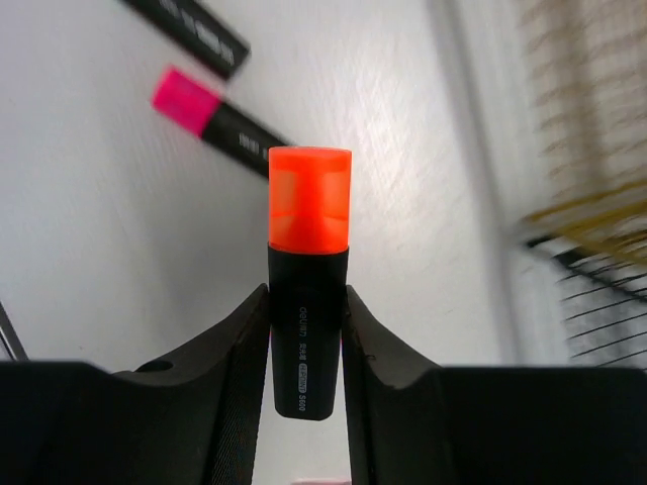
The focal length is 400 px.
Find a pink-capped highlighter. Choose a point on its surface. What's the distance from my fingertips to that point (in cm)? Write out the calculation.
Where the fingertips would meet: pixel (306, 292), depth ≈ 14.9 cm
Pink-capped highlighter: pixel (196, 108), depth ≈ 21.7 cm
Forward = object depth − fingertip depth = 21.7 − 14.9 = 6.8 cm
Right of the fingertips ≈ -6.4 cm
Down from the fingertips ≈ -9.4 cm
Distance = √(forward² + right² + down²) = √(6.8² + (-6.4)² + (-9.4)²) = 13.2 cm
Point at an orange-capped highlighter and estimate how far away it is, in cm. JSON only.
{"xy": [308, 177], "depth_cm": 11.8}
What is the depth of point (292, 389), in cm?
14.1
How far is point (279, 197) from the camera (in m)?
0.124
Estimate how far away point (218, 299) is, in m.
0.259
